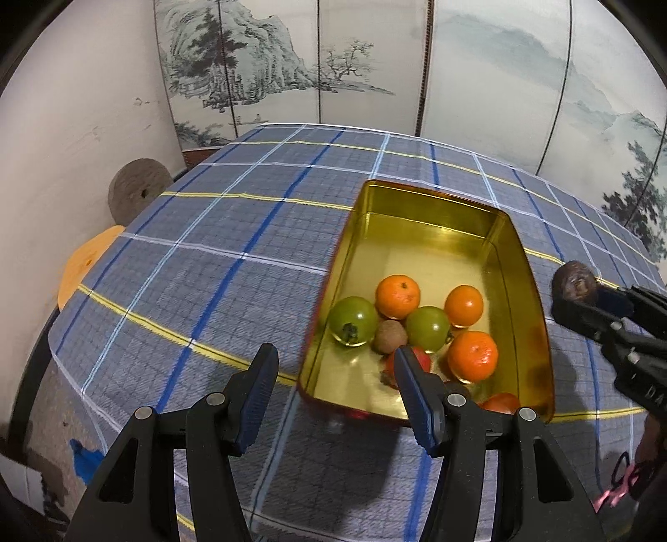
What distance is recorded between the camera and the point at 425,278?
0.240m

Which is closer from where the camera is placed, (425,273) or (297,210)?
(425,273)

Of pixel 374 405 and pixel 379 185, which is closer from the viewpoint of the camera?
pixel 374 405

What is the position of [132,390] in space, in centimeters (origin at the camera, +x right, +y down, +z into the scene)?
(-17.8, 9.6, 16.0)

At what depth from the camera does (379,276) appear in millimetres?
242

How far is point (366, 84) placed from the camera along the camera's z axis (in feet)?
2.485

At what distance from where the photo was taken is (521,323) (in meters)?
0.185

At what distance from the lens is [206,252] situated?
266mm

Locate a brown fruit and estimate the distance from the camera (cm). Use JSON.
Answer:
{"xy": [390, 337], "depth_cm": 17.8}

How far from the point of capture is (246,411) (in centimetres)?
7.1

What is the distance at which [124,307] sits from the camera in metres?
0.215

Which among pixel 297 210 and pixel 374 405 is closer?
pixel 374 405

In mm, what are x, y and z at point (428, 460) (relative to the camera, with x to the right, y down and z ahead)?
(66, 124, 138)

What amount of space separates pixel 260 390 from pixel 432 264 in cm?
21.8

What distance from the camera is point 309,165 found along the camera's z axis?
15.58 inches

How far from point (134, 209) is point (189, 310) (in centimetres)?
141.5

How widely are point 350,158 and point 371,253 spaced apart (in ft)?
0.803

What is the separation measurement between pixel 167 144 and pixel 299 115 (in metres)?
0.939
